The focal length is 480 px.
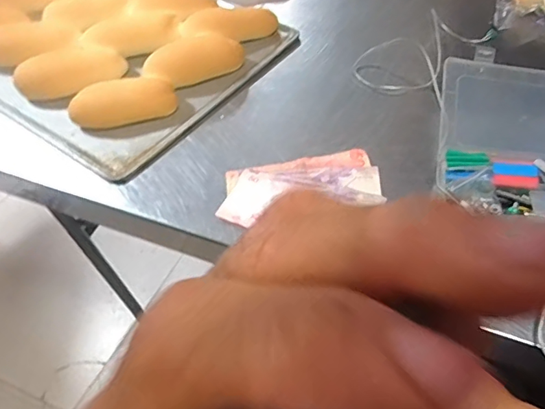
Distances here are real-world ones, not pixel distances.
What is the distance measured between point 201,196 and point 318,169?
0.128 meters

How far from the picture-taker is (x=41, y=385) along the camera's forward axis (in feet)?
3.934

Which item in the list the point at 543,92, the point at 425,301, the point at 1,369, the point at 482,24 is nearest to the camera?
the point at 425,301

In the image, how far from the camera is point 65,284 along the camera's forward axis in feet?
4.415

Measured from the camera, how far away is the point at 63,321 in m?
1.293

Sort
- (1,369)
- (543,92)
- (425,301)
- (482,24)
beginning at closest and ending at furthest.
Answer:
(425,301) < (543,92) < (482,24) < (1,369)

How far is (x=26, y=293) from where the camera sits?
1354 mm

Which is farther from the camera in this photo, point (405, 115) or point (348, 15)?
point (348, 15)

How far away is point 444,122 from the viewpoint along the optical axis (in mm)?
529

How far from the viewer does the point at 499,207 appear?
0.453 m

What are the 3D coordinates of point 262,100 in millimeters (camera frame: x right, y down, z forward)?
(-9, -133, 624)

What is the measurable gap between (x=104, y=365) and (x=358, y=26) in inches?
37.54

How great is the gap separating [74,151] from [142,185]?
9.8cm

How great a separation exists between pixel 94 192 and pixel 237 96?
20.3 centimetres

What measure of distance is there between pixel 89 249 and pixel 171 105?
46.6 centimetres

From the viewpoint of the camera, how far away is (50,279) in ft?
4.466

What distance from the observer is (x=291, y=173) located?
529 mm

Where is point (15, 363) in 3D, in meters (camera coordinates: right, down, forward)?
(-0.587, 0.371, 1.241)

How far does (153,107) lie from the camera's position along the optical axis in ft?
1.938

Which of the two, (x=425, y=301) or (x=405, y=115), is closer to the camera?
(x=425, y=301)

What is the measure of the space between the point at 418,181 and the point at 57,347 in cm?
106.6

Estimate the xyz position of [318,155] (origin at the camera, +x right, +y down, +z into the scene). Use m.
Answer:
(0.056, -0.057, 0.555)
